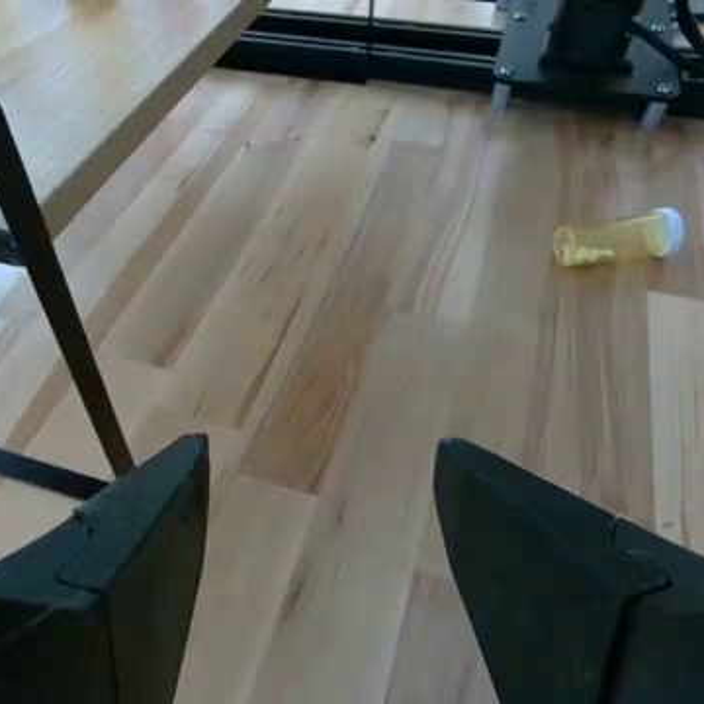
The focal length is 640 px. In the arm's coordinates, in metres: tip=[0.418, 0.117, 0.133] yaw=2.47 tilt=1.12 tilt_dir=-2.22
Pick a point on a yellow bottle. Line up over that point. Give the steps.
Yellow bottle: pixel (638, 237)
Going straight down, the gripper lands at: (329, 703)
Gap right in the image ~ 0.182 m
Gap up in the image ~ 0.224 m
Image right, in the arm's axes = (cos(yaw), sin(yaw)) = (cos(2.47), sin(2.47)) = (-0.783, 0.622)
Image up, in the arm's axes = (-sin(yaw), cos(yaw)) = (-0.622, -0.783)
Move = gap right * image right + gap up * image up = 0.182 * (-0.783, 0.622) + 0.224 * (-0.622, -0.783) = (-0.282, -0.062) m
New position = tip + move = (0.418, 0.117) + (-0.282, -0.062) = (0.136, 0.055) m
Length of the move = sqrt((-0.282)**2 + (-0.062)**2) = 0.289 m
Lined up to begin with (within 0.02 m)? 0.289 >= 0.02, so no
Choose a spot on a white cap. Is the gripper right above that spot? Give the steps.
White cap: pixel (669, 214)
Going straight down, the gripper lands at: (329, 703)
Gap right in the image ~ 0.195 m
Gap up in the image ~ 0.225 m
Image right, in the arm's axes = (cos(yaw), sin(yaw)) = (cos(2.47), sin(2.47)) = (-0.783, 0.622)
Image up, in the arm's axes = (-sin(yaw), cos(yaw)) = (-0.622, -0.783)
Move = gap right * image right + gap up * image up = 0.195 * (-0.783, 0.622) + 0.225 * (-0.622, -0.783) = (-0.293, -0.055) m
New position = tip + move = (0.418, 0.117) + (-0.293, -0.055) = (0.125, 0.062) m
Length of the move = sqrt((-0.293)**2 + (-0.055)**2) = 0.298 m
Lined up (within 0.02 m)? 0.298 >= 0.02, so no
